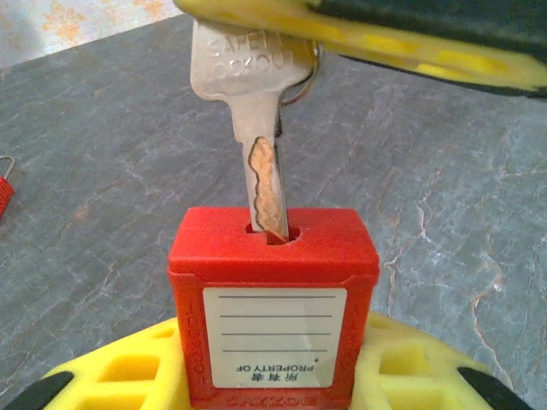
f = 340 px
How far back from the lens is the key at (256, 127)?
6.7 centimetres
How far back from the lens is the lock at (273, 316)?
6.4 centimetres
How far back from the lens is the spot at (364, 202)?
31.4 centimetres
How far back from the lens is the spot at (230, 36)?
6.4 centimetres
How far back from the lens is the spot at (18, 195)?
32.5 centimetres
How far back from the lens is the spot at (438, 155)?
35.5 centimetres
